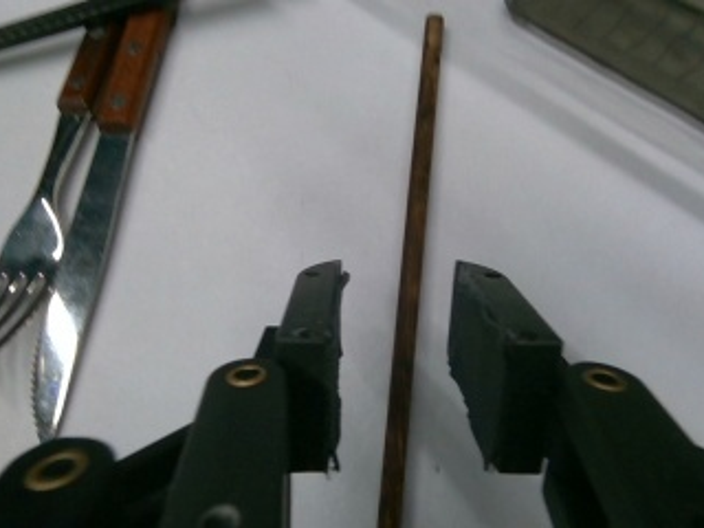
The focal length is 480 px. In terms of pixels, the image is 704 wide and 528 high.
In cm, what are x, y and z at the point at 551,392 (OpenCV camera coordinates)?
(2.9, 1.9, 7.0)

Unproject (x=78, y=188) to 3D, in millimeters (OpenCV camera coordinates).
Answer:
(-97, -27, 168)

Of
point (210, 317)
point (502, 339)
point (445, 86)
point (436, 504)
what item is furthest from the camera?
point (445, 86)

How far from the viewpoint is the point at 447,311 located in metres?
0.138

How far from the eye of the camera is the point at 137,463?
0.063 meters

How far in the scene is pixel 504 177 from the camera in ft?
0.507

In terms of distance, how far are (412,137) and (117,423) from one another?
0.418 ft

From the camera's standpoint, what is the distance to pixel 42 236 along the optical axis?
157 millimetres

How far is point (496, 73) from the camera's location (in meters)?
0.173

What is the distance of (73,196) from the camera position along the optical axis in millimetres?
166

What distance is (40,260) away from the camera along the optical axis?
0.153 m

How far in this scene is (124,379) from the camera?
5.41 inches

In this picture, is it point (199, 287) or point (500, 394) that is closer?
point (500, 394)

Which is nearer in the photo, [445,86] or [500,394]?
[500,394]

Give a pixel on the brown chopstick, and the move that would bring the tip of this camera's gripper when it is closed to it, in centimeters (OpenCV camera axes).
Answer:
(412, 273), offset (1.0, -0.4, 3.0)

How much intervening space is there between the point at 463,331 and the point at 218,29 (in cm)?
17.1

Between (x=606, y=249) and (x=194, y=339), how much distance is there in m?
0.124

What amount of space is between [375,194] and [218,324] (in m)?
0.064
